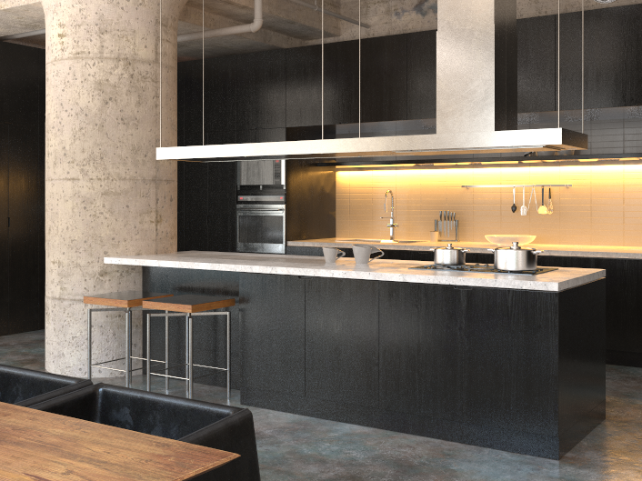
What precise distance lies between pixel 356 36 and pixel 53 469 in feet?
26.1

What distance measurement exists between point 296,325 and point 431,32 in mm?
3678

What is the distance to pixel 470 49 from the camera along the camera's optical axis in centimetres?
481

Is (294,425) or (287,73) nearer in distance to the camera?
(294,425)

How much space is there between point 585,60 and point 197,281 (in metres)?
3.76

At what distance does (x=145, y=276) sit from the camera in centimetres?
644

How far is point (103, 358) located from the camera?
251 inches

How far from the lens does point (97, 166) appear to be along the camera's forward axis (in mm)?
6302

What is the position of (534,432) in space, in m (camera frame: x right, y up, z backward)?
(1.15, -1.03, -4.40)

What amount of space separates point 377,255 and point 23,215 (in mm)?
3736

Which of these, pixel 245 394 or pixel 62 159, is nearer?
pixel 245 394

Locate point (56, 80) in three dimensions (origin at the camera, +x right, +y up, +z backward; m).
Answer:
(-2.11, 1.28, -6.39)

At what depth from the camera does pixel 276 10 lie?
8312mm

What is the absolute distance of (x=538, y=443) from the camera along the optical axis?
4.41m

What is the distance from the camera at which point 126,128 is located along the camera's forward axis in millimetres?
6340

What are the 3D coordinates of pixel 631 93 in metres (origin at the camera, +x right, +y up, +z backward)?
(2.58, 1.23, -6.65)

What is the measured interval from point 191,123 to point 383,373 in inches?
208

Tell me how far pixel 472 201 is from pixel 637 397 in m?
3.27

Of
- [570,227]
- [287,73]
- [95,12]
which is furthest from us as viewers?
[287,73]

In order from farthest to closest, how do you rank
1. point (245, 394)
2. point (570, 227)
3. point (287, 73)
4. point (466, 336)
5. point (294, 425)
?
point (287, 73)
point (570, 227)
point (245, 394)
point (294, 425)
point (466, 336)

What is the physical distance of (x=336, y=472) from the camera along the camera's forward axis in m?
4.17

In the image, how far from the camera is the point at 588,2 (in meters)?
7.80

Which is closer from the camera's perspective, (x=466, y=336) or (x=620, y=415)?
(x=466, y=336)
